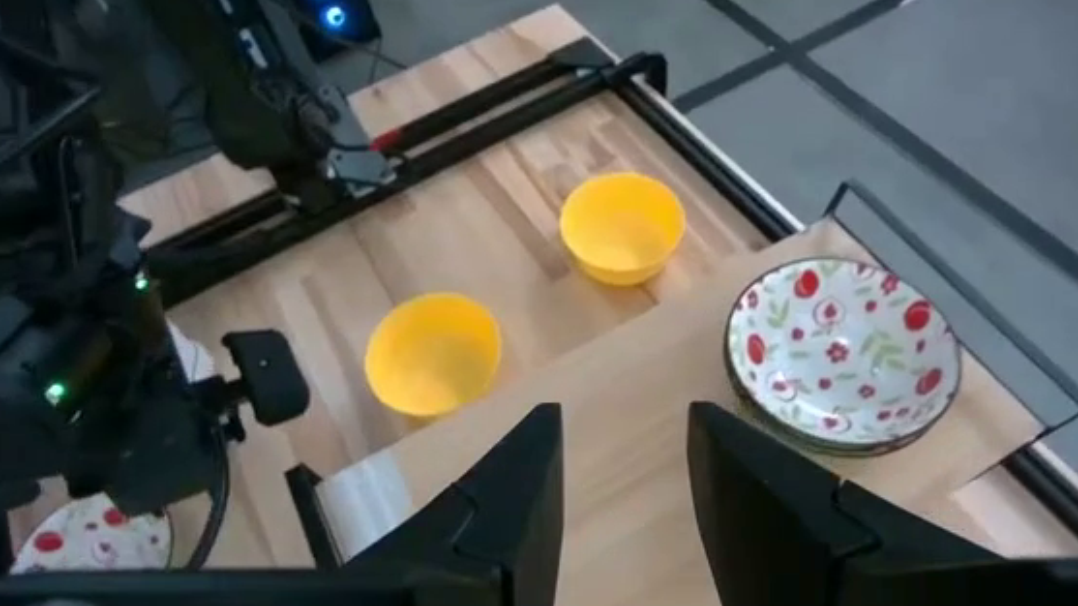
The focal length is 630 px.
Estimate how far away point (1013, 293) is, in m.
1.64
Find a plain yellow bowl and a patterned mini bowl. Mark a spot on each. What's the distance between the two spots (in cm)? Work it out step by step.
Plain yellow bowl: at (624, 215), depth: about 64.4 cm
Patterned mini bowl: at (842, 351), depth: about 36.9 cm
Difference across the image: about 16.9 cm
Depth difference = 64.4 - 36.9 = 27.5 cm
Straight-line distance = sqrt(difference across the image^2 + depth difference^2) = sqrt(16.9^2 + 27.5^2) = 32.3 cm
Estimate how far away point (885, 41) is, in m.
2.16
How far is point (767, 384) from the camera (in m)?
0.36
